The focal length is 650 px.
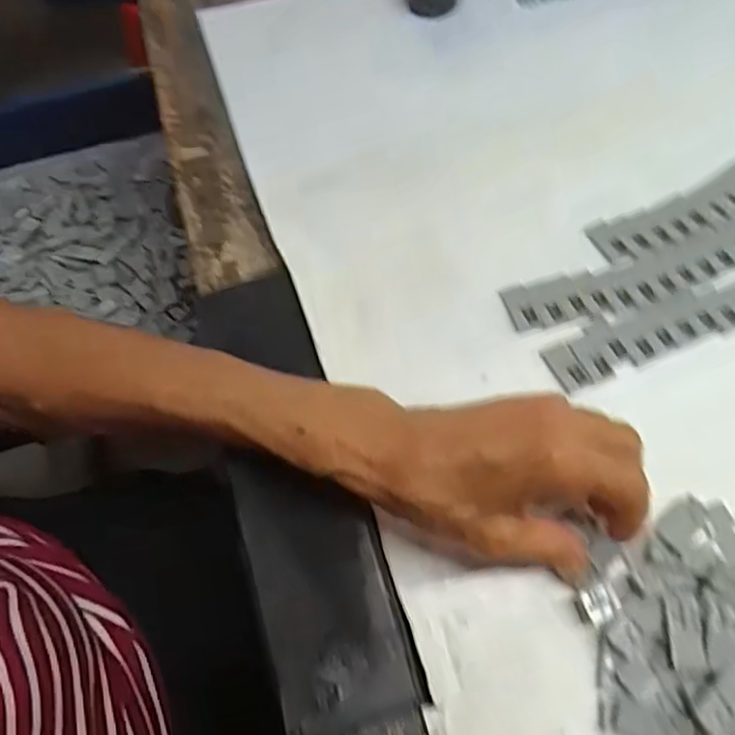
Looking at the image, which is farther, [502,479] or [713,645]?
[713,645]

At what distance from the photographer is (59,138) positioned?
0.613m

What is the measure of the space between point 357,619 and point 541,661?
82 mm

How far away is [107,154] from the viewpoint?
0.626m

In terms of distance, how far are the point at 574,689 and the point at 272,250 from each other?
265 mm

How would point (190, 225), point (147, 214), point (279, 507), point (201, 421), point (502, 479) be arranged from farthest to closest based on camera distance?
point (147, 214), point (190, 225), point (279, 507), point (201, 421), point (502, 479)

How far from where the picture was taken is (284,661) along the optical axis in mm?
284

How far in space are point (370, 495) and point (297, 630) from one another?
0.072 m

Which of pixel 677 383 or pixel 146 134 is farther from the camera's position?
pixel 146 134

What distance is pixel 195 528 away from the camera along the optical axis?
443 millimetres

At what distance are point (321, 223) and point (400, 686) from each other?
245 millimetres

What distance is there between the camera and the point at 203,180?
398mm

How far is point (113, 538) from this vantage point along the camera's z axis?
43.3cm

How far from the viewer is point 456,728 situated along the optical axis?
279mm

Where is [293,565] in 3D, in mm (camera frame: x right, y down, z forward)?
(-32, 87, 299)

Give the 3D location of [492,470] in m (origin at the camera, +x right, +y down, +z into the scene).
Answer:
(0.048, 0.039, 0.250)

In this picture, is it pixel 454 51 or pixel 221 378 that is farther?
pixel 454 51

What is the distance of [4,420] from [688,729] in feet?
1.032

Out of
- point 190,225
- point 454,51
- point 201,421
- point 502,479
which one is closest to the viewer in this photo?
point 502,479

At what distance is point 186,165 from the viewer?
40.5 centimetres

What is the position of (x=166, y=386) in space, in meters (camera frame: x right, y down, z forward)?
(-0.085, 0.007, 0.281)

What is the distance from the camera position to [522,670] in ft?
0.947

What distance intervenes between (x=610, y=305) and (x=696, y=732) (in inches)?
7.84
